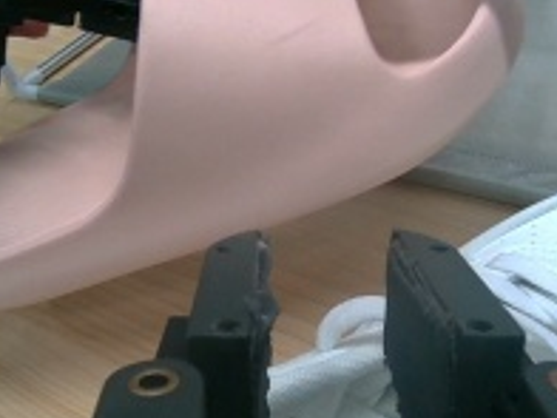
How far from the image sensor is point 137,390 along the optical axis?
6.8 centimetres

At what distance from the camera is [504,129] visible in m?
0.323

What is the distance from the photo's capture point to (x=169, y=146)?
0.201 m

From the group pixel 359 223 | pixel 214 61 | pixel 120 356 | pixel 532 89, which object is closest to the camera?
pixel 214 61

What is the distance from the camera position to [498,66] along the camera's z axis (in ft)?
0.733

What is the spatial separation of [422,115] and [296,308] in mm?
101

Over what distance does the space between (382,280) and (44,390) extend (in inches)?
6.08

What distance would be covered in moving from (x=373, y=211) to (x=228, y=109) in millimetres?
124

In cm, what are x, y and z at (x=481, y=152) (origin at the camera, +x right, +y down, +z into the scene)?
(10.2, -2.8, 31.2)

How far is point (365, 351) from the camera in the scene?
0.134m

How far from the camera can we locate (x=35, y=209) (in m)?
0.231

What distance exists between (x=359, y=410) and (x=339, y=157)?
92mm

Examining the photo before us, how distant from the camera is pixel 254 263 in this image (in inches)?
3.69

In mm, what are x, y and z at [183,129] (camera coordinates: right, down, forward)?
(-30, -25, 199)

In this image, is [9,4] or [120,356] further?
[120,356]

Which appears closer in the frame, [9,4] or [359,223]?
[9,4]

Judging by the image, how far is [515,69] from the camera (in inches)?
14.10

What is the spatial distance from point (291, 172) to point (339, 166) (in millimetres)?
18

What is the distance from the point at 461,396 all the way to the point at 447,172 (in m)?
0.242

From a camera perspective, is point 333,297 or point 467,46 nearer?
point 467,46

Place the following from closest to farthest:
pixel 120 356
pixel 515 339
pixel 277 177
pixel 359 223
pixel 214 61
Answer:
pixel 515 339
pixel 214 61
pixel 277 177
pixel 120 356
pixel 359 223

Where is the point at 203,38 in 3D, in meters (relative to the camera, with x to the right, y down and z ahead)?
(-0.023, -0.053, 0.195)

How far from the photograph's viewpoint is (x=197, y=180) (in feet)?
0.688
